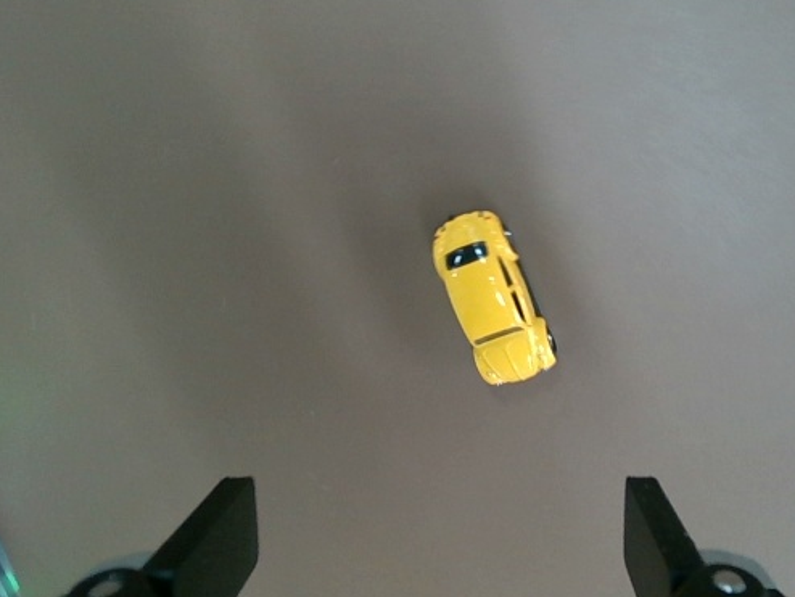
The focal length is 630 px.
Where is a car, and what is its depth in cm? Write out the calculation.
Position in the image: (493, 298)
Edge pixels: (457, 215), (526, 379)
Apparent size = sqrt((526 - 457)^2 + (379 - 215)^2) = 178 px
Actual size ≈ 10.5 cm
Depth = focal length * actual size / apparent size = 630 * 10.5 / 178 = 37.2 cm
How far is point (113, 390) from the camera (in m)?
0.443
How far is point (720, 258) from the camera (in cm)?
35.9
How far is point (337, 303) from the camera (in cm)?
40.3
